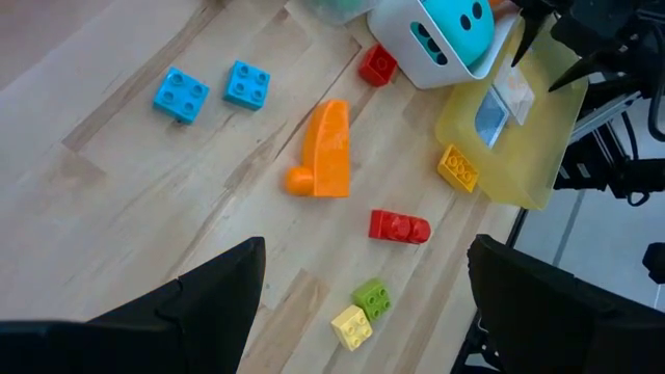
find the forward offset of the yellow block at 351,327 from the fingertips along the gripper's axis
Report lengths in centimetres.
approx. 17.8 cm
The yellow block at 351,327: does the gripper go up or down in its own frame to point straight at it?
down
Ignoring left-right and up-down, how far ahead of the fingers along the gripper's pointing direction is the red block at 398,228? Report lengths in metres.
approx. 0.225 m
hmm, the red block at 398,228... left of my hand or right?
right
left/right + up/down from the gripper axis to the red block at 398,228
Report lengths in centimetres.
right 5.6 cm and down 10.4 cm
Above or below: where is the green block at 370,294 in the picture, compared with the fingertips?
below
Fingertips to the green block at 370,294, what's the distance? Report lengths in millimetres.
approx. 264 mm
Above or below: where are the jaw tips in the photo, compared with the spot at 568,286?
above
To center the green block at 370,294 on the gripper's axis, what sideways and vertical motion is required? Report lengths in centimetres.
right 2.6 cm and down 17.0 cm
